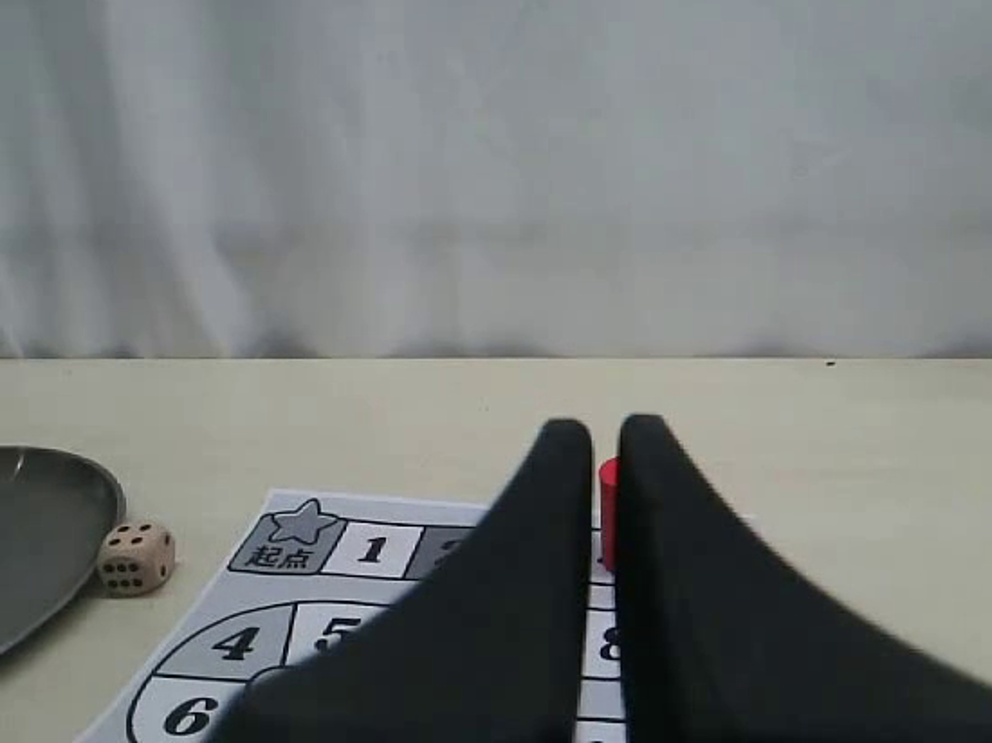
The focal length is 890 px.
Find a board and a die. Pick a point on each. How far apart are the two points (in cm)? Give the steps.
Board: pixel (309, 601), depth ≈ 46.2 cm
Die: pixel (136, 556), depth ≈ 46.3 cm
Gap in the image plane ≈ 9.2 cm
Depth gap = 46.3 - 46.2 = 0.1 cm
Distance = √(gap in the image plane² + depth gap²) = √(9.2² + 0.1²) = 9.2 cm
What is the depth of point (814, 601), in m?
0.073
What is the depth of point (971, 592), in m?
0.455
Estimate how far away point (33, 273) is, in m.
0.745
